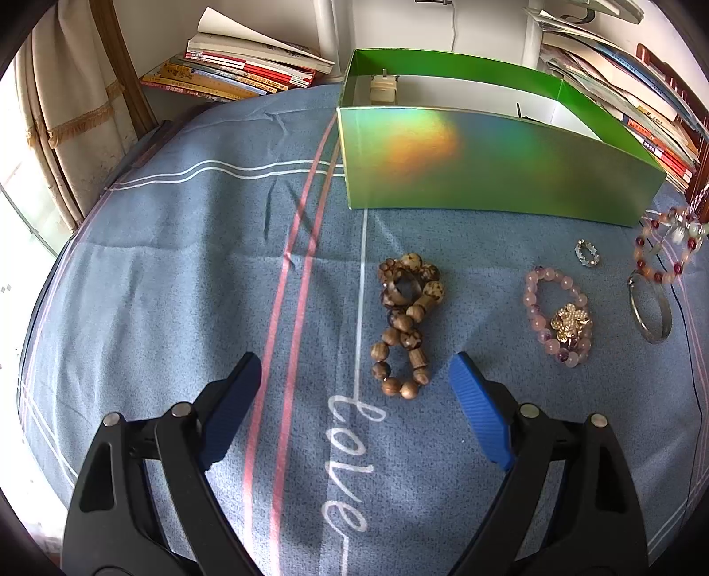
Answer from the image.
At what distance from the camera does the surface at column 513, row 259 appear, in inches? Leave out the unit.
5.8
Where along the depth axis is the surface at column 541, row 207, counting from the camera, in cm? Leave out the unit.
15.7
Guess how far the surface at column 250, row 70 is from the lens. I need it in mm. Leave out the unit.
288
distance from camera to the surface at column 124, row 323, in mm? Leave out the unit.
144
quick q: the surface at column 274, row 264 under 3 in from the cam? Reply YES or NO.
NO.
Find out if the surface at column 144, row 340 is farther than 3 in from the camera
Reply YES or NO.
YES.
